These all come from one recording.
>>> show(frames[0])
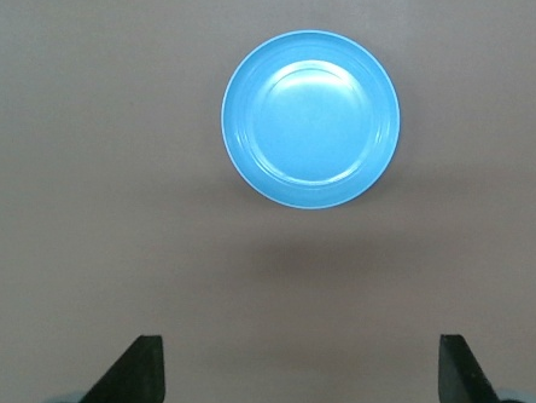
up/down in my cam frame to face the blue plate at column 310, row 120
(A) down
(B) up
(B)
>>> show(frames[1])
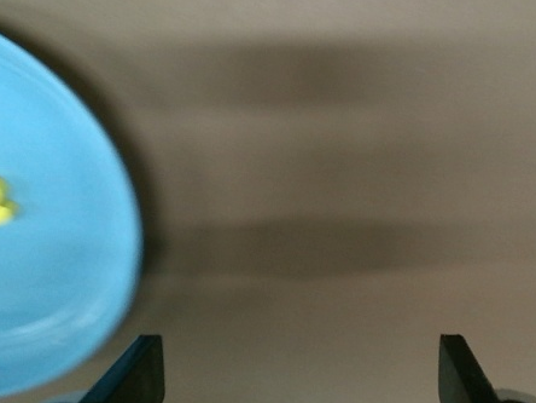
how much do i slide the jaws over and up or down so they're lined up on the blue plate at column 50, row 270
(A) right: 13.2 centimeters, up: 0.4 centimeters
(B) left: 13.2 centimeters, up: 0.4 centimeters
(B)
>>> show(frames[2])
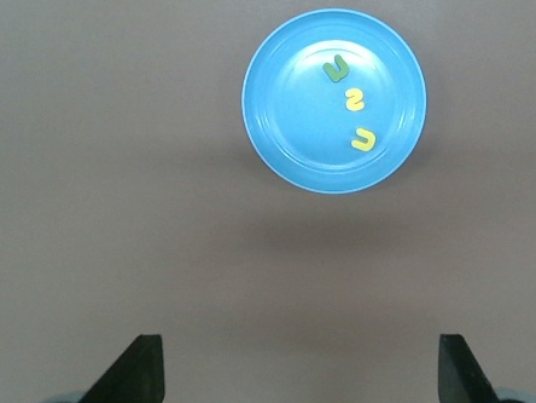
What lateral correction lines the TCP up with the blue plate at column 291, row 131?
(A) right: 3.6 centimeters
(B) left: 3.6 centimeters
(B)
